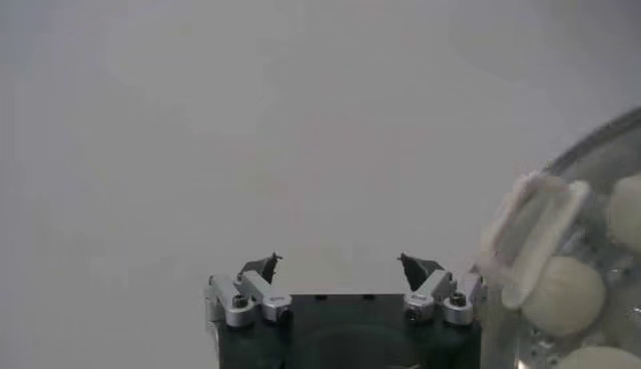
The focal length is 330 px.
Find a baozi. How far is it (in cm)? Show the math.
Pixel: (561, 295)
Edges: (546, 332), (588, 264)
Span in the image = sqrt((588 - 546)**2 + (332 - 264)**2) = 80 px
Physical span ~ 7.5 cm
Distance from the camera = focal length * physical span / span in the image = 330 * 7.5 / 80 = 30.9 cm
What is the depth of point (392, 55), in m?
0.600
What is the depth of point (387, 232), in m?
0.539
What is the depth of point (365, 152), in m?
0.558
